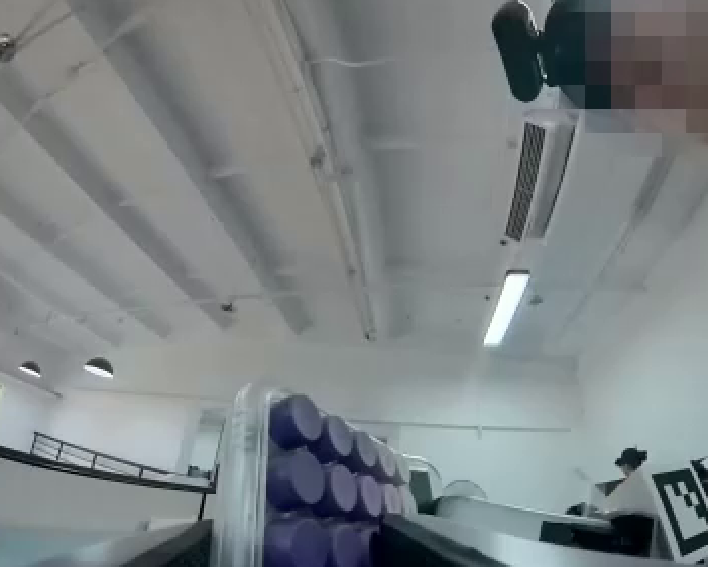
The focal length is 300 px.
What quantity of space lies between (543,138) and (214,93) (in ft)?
7.157

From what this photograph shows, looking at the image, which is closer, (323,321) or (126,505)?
(126,505)

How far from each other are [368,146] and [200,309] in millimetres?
3606

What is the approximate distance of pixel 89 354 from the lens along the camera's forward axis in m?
5.235

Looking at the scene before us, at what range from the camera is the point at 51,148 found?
219.6 cm

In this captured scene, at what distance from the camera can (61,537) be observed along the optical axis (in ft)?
1.619

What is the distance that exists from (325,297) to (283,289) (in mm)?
586

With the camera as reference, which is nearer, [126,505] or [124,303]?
[126,505]

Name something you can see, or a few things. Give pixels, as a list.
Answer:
- calculator (303,533)

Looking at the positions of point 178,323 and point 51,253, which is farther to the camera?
point 178,323

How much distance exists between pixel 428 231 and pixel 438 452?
8.639 feet

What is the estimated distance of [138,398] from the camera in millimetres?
4502

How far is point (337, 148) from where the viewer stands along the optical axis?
2.290 m

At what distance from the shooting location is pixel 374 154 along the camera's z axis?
2.522m

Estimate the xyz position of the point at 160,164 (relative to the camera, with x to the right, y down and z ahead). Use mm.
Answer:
(-1799, -1264, 2650)

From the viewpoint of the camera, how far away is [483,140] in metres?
2.302

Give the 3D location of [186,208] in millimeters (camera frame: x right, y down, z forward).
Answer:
(-1784, -903, 3118)

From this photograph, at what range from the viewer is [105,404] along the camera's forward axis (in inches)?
177.76
